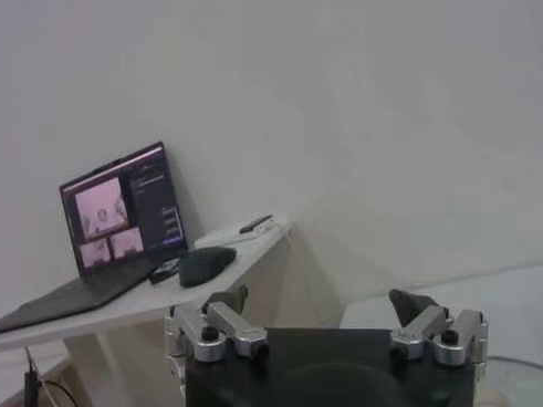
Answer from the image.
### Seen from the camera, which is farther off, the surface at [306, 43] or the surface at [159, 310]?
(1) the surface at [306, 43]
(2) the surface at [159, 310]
1

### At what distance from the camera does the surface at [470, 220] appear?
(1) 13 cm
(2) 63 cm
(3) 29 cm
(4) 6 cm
2

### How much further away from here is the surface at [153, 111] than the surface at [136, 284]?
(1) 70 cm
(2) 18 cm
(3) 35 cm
2

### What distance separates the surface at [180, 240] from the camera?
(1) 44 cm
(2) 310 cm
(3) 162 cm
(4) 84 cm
4

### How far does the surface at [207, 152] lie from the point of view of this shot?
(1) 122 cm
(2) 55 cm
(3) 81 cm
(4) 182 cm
3

